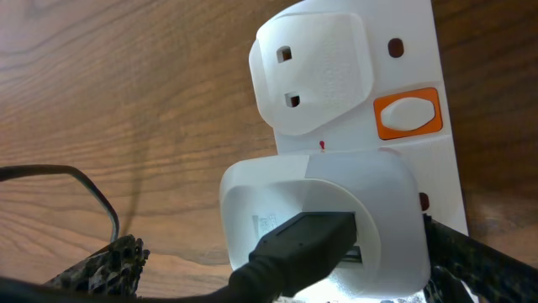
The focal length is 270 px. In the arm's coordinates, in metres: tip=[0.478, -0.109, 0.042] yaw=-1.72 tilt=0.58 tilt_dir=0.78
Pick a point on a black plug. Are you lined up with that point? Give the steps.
Black plug: pixel (299, 252)
Spot straight below the gripper: (265, 250)
Gap right in the image ≈ 0.024 m
Gap up in the image ≈ 0.019 m
Image right, in the arm's axes = (cos(yaw), sin(yaw)) = (cos(-1.72), sin(-1.72)) = (-0.149, -0.989)
Image up, in the arm's axes = (-sin(yaw), cos(yaw)) = (0.989, -0.149)
Move = gap right × image right + gap up × image up = 0.024 × (-0.149, -0.989) + 0.019 × (0.989, -0.149) = (0.015, -0.027) m
New position = tip + move = (0.478, -0.109) + (0.015, -0.027) = (0.493, -0.136) m
Distance to move = √(0.015² + (-0.027)²) = 0.031 m
Lined up (within 0.02 m)? 0.031 ≥ 0.02, so no
